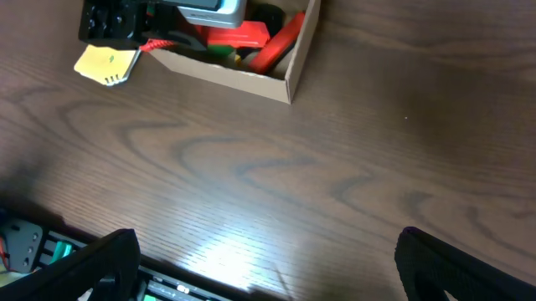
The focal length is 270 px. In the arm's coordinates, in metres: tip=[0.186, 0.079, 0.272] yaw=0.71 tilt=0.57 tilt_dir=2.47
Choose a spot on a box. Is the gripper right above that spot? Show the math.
Box: at (276, 88)
Going straight down, the gripper lands at: (291, 201)
Gap right in the picture: about -0.014 m
Gap up in the picture: about 0.137 m
Picture right, in the arm's axes = (cos(yaw), sin(yaw)) = (cos(0.71), sin(0.71)) = (0.758, 0.652)
Picture up, in the arm's axes = (-sin(yaw), cos(yaw)) = (-0.652, 0.758)
Move = gap right * picture right + gap up * picture up = -0.014 * (0.758, 0.652) + 0.137 * (-0.652, 0.758) = (-0.100, 0.095) m
Target = tip + move = (0.186, 0.079) + (-0.100, 0.095) = (0.086, 0.174) m
Distance to move = sqrt((-0.100)^2 + 0.095^2) = 0.138 m
Lined up (within 0.02 m)? 0.138 >= 0.02, so no
